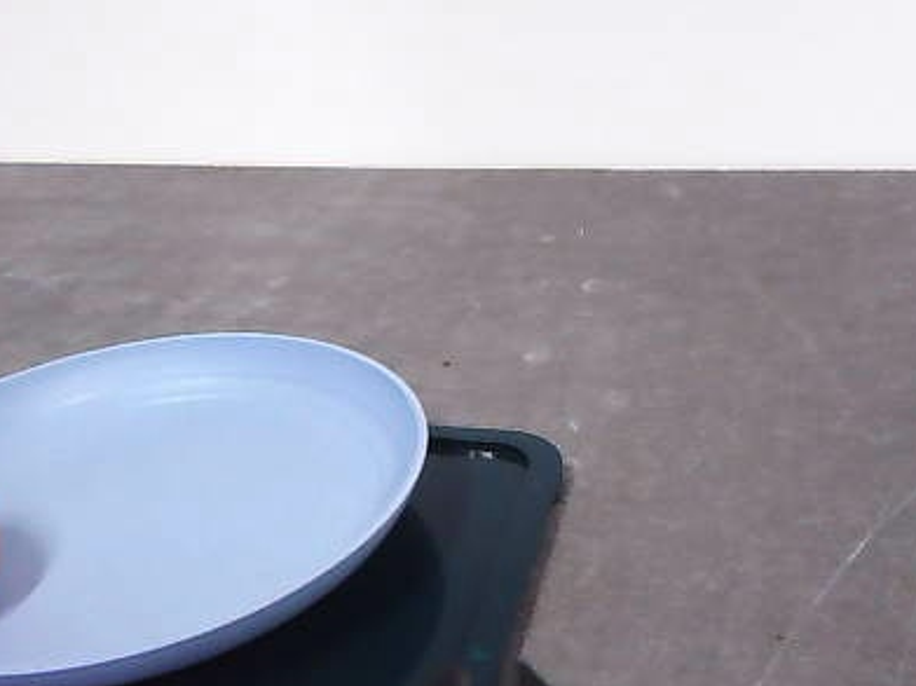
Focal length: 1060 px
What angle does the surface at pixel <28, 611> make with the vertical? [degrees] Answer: approx. 88 degrees
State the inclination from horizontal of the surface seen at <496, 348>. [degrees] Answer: approx. 0 degrees
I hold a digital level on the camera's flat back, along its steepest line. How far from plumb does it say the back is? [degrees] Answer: approx. 26 degrees
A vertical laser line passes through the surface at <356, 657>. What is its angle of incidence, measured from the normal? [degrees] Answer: approx. 1 degree
